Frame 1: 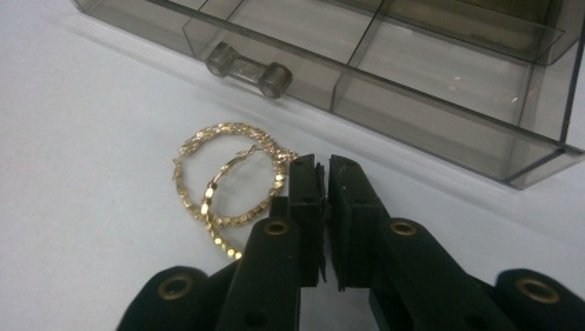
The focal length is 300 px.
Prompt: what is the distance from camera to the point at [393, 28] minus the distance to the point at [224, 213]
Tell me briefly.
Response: It's 41 mm farther away.

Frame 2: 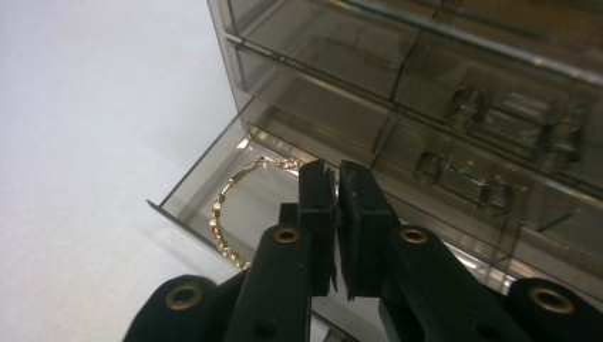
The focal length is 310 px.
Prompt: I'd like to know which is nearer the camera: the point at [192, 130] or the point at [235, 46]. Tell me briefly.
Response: It's the point at [235, 46].

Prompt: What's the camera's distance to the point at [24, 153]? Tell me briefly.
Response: The point at [24, 153] sits about 193 mm away.

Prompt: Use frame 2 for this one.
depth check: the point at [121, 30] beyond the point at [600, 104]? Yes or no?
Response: yes

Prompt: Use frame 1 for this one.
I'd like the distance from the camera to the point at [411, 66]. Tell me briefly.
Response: About 142 mm.

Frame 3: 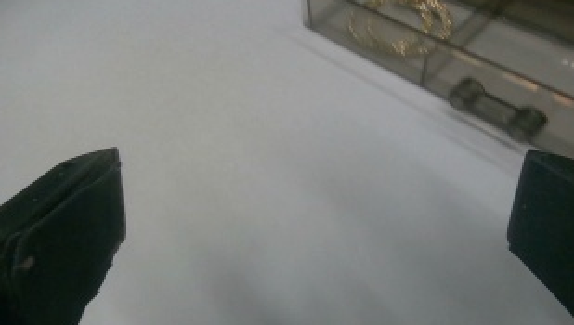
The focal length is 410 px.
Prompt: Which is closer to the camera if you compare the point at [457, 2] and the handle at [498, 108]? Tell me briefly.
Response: The handle at [498, 108].

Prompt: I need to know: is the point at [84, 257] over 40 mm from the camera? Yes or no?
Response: yes

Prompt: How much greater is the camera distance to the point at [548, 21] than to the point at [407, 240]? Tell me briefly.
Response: By about 55 mm.

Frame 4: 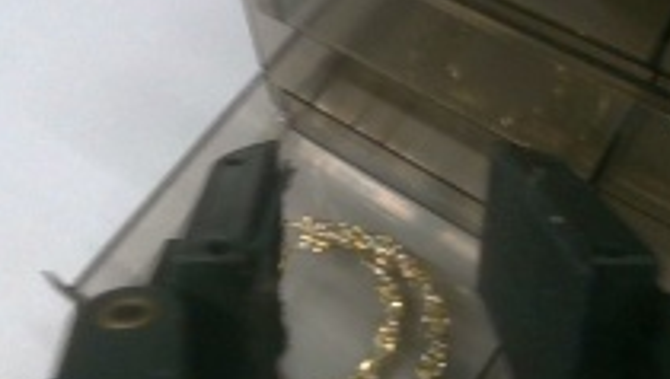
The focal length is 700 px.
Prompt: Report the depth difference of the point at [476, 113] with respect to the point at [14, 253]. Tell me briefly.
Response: My estimate is -42 mm.

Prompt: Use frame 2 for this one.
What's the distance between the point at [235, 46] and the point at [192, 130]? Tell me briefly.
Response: Roughly 79 mm in a straight line.

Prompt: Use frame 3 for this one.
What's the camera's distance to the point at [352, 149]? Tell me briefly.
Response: Its depth is about 177 mm.

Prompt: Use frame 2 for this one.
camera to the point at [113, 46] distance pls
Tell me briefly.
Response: Somewhere near 243 mm.

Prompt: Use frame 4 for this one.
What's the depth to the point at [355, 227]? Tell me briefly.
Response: The point at [355, 227] sits about 167 mm away.

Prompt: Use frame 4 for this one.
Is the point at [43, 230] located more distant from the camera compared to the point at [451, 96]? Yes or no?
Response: yes

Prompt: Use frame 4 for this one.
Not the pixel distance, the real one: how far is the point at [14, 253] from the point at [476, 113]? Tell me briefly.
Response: I'd say 120 mm.

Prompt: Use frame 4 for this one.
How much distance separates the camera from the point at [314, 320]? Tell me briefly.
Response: That's 158 mm.

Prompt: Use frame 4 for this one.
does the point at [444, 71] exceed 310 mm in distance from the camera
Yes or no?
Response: no

